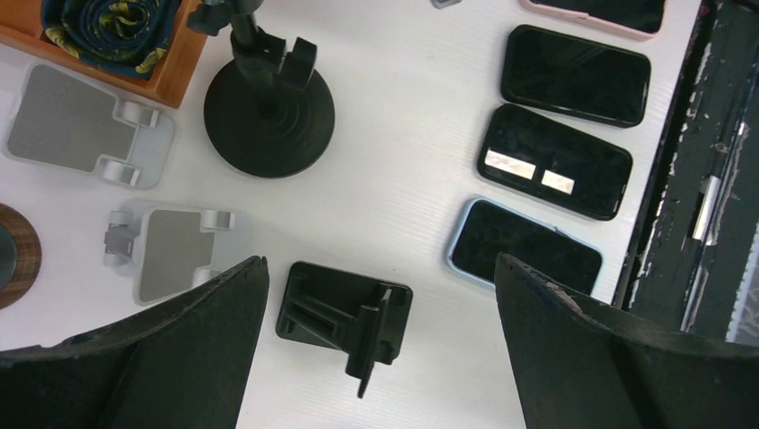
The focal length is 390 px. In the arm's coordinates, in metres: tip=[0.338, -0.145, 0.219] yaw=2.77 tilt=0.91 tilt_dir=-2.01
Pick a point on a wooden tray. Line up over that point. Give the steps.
Wooden tray: at (22, 35)
Where the gripper would land: (362, 241)
Error right in the picture ≈ -0.246 m
Error up in the picture ≈ 0.153 m
Picture right, in the arm's axes = (cos(yaw), sin(yaw)) = (cos(2.77), sin(2.77)) = (-0.932, 0.363)
Picture up, in the arm's axes = (-sin(yaw), cos(yaw)) = (-0.363, -0.932)
Move = error right · picture right + error up · picture up = -0.246 · (-0.932, 0.363) + 0.153 · (-0.363, -0.932) = (0.174, -0.232) m
Target = tip + move = (0.338, -0.145) + (0.174, -0.232) = (0.512, -0.377) m
Length of the move = √(0.174² + (-0.232)²) = 0.290 m
Lined up before the move (within 0.02 m)? 0.290 ≥ 0.02, so no
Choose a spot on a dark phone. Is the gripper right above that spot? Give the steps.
Dark phone: at (497, 231)
Where the gripper would land: (362, 241)
Error right in the picture ≈ 0.126 m
Error up in the picture ≈ 0.008 m
Picture right, in the arm's axes = (cos(yaw), sin(yaw)) = (cos(2.77), sin(2.77)) = (-0.932, 0.363)
Picture up, in the arm's axes = (-sin(yaw), cos(yaw)) = (-0.363, -0.932)
Move = error right · picture right + error up · picture up = 0.126 · (-0.932, 0.363) + 0.008 · (-0.363, -0.932) = (-0.120, 0.038) m
Target = tip + move = (0.338, -0.145) + (-0.120, 0.038) = (0.218, -0.107) m
Length of the move = √((-0.120)² + 0.038²) = 0.126 m
Lined up (within 0.02 m)? 0.126 ≥ 0.02, so no
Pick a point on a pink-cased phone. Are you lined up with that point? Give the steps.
Pink-cased phone: at (639, 36)
Where the gripper would land: (362, 241)
Error right in the picture ≈ 0.281 m
Error up in the picture ≈ 0.205 m
Picture right, in the arm's axes = (cos(yaw), sin(yaw)) = (cos(2.77), sin(2.77)) = (-0.932, 0.363)
Picture up, in the arm's axes = (-sin(yaw), cos(yaw)) = (-0.363, -0.932)
Move = error right · picture right + error up · picture up = 0.281 · (-0.932, 0.363) + 0.205 · (-0.363, -0.932) = (-0.336, -0.089) m
Target = tip + move = (0.338, -0.145) + (-0.336, -0.089) = (0.002, -0.234) m
Length of the move = √((-0.336)² + (-0.089)²) = 0.348 m
Lined up (within 0.02 m)? 0.348 ≥ 0.02, so no
